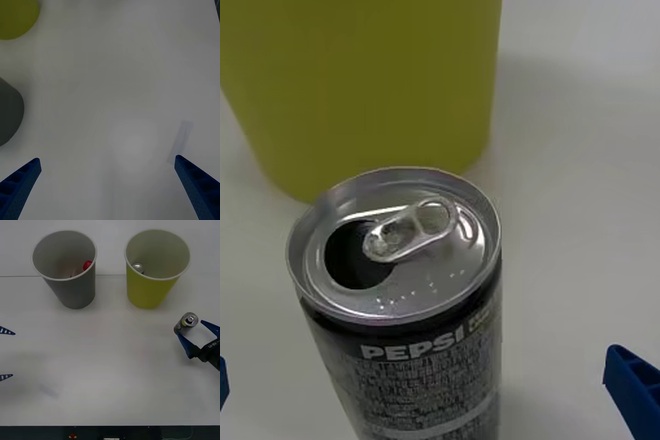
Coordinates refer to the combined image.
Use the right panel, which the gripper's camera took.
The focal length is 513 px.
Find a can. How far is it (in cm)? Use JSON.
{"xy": [404, 322], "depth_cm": 10.8}
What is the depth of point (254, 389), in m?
0.212
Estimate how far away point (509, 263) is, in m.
0.252
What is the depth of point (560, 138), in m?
0.323
